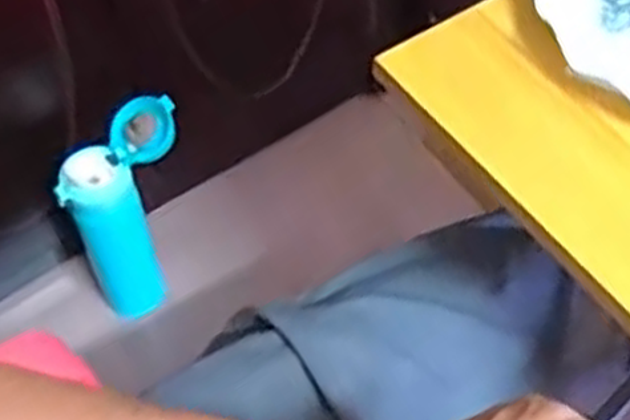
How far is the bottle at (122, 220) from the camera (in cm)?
94.2
